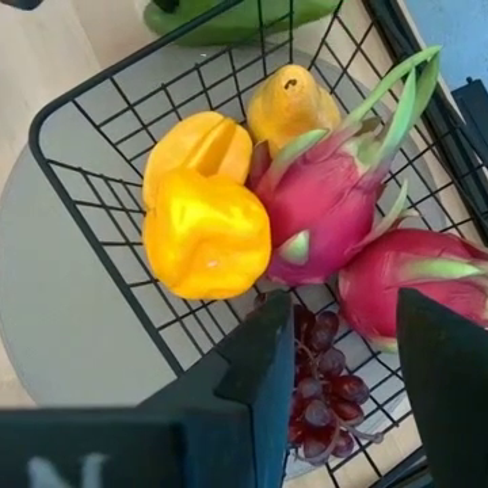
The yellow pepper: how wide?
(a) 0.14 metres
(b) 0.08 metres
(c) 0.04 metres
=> (b)
